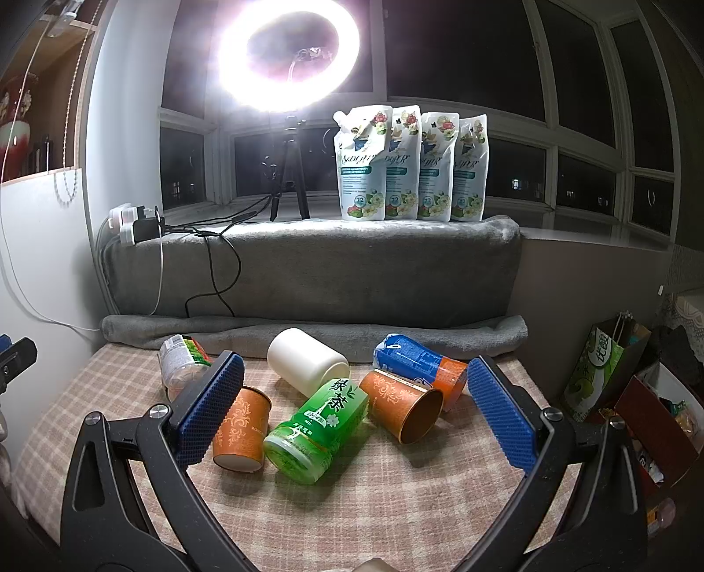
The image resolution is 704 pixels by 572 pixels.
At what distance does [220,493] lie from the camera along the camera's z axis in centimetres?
18.9

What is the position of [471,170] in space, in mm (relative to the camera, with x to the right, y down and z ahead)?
(232, -211, 466)

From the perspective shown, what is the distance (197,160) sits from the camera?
0.953 meters

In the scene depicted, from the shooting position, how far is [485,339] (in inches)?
14.83

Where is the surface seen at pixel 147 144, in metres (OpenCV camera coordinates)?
(-0.600, -0.390, 0.548)

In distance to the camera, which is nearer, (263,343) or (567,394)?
(263,343)

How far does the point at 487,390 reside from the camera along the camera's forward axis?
89mm

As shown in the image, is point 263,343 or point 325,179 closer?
point 263,343

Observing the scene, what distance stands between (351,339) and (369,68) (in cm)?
110.9

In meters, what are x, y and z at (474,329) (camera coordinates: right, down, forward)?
(0.197, 0.082, 0.403)

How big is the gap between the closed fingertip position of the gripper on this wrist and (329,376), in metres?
0.200

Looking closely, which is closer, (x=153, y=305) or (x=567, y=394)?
(x=153, y=305)

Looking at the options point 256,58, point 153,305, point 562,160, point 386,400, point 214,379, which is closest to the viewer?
point 214,379

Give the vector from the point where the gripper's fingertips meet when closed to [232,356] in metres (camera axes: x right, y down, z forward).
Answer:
(-0.050, -0.005, -0.030)

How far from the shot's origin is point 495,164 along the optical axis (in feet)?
3.458

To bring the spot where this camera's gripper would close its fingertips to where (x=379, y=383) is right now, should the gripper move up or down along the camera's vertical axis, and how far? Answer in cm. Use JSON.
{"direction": "down", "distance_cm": 8.1}

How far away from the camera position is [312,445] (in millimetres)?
209

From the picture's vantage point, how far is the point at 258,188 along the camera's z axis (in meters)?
1.136

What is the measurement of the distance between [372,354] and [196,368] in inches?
9.80

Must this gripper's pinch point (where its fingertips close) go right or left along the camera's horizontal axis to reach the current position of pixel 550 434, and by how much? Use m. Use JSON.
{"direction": "right", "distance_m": 0.057}

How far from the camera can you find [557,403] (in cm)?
53.1

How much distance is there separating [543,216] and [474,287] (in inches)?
40.89

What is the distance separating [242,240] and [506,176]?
3.939ft

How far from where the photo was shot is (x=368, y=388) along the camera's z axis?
11.55 inches

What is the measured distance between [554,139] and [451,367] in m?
1.366

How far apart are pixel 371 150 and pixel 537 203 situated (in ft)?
3.593

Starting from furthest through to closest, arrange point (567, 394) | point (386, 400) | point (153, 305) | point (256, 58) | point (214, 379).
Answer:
point (567, 394) → point (153, 305) → point (256, 58) → point (386, 400) → point (214, 379)
